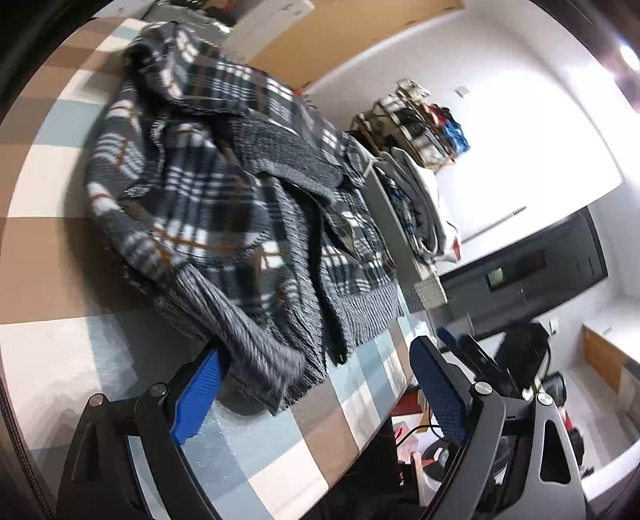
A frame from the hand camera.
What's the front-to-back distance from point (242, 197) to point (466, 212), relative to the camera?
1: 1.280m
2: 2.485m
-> 1
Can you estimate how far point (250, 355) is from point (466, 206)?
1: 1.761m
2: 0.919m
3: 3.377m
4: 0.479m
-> 1
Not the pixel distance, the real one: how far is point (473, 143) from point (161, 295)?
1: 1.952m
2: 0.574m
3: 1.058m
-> 1
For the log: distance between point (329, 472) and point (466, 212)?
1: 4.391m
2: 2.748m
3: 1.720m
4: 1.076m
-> 3
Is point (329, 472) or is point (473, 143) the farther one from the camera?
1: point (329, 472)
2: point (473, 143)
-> 2
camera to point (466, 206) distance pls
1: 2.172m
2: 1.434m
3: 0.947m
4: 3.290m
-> 2
